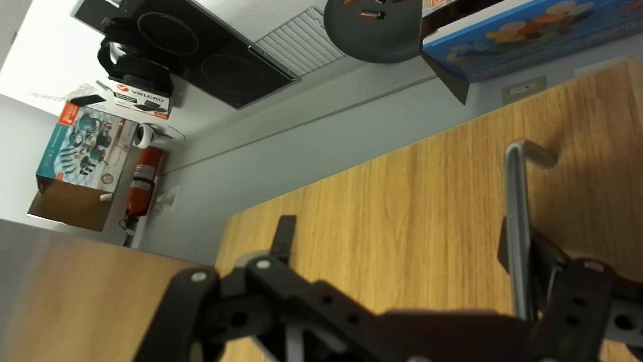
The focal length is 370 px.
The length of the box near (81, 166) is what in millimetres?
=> 457 mm.
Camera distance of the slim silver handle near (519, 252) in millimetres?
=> 139 mm.
